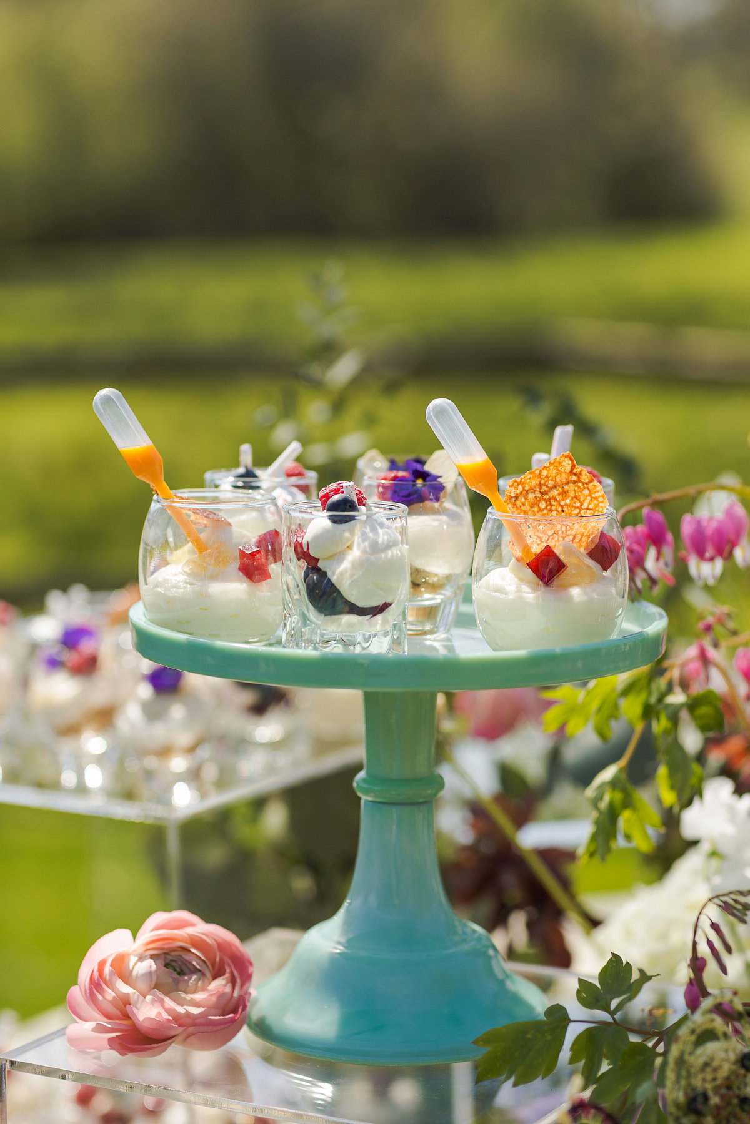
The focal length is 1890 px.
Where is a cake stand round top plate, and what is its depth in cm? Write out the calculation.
Pixel: (419, 664)
Endpoints: (139, 651), (661, 651)
Apparent span = 661 - 139 = 522 px
Real span ≈ 23.2 cm
Depth = focal length * real span / apparent span = 1890 * 23.2 / 522 = 84.0 cm
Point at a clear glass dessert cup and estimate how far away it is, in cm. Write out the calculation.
Pixel: (433, 552)
Endpoints: (419, 481), (442, 634)
Apparent span = sqrt((442 - 419)^2 + (634 - 481)^2) = 155 px
Real span ≈ 7.7 cm
Depth = focal length * real span / apparent span = 1890 * 7.7 / 155 = 93.9 cm
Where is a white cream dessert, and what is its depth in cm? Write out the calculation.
Pixel: (550, 563)
Endpoints: (537, 646), (568, 453)
Apparent span = sqrt((568 - 537)^2 + (646 - 453)^2) = 195 px
Real span ≈ 9.0 cm
Depth = focal length * real span / apparent span = 1890 * 9.0 / 195 = 87.2 cm
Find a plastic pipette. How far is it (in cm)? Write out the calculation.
Pixel: (139, 452)
Endpoints: (100, 390), (202, 551)
Apparent span = sqrt((202 - 100)^2 + (551 - 390)^2) = 191 px
Real span ≈ 9.1 cm
Depth = focal length * real span / apparent span = 1890 * 9.1 / 191 = 90.0 cm
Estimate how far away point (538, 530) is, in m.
0.871
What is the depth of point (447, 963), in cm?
94.1
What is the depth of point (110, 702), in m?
1.323
